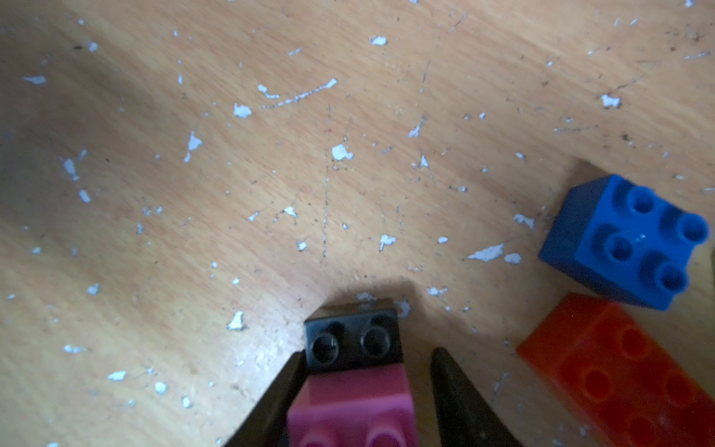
With x set to the pink brick at x=352, y=403's center column, would img[:, x:] contain the red oblong brick at x=626, y=367's center?
Answer: yes
Taking the top-left corner as the origin, which would have the minimum y pixel coordinate, the pink brick at x=352, y=403 or the blue brick at x=626, y=239?
Answer: the blue brick
If the black brick at x=352, y=339 and the blue brick at x=626, y=239 were packed in a box in reverse order from how the photo shows them, which side would the blue brick at x=626, y=239 be on, right or left?
Answer: left
If the picture were mirrored horizontally, on which side of the red oblong brick at x=626, y=367 would the pink brick at x=352, y=403 show up, left or right?
Answer: right
If I drag the blue brick at x=626, y=239 straight toward the black brick at x=352, y=339, which way does it move in the image, right or left?
Answer: left
